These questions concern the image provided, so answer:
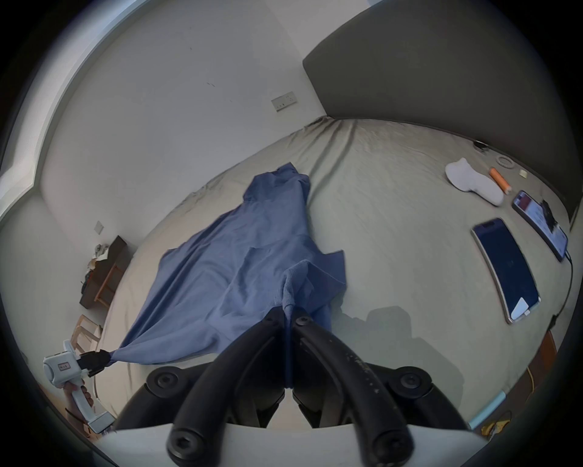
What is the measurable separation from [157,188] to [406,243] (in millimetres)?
1636

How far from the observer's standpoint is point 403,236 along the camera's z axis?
226 millimetres

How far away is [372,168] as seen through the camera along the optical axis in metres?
0.382

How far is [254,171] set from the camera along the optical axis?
804mm

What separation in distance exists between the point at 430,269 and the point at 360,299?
10.3 centimetres

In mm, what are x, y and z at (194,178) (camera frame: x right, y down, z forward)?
(-773, -442, 1189)

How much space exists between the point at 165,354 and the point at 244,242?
304 millimetres

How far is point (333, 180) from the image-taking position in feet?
1.375

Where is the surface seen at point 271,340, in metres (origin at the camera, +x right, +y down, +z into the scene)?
(-0.009, 0.050, 0.071)

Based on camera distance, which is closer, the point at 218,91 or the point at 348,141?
the point at 348,141

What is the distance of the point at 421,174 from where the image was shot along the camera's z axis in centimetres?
28.8

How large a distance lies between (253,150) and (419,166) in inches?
45.65

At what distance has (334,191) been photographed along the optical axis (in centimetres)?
38.5

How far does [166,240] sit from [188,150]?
0.731 m

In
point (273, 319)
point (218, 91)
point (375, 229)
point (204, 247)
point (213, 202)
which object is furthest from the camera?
point (218, 91)

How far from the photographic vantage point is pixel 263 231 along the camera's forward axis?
1.221 feet

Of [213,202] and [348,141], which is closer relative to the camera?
[348,141]

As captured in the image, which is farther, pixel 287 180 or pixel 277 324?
pixel 287 180

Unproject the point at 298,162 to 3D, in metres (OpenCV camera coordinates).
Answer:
(0.027, -0.268, 0.616)

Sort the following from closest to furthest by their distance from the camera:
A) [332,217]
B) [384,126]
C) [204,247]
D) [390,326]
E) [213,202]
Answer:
[390,326]
[332,217]
[204,247]
[384,126]
[213,202]

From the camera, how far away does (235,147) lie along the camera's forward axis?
1.142 m

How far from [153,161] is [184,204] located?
46.2cm
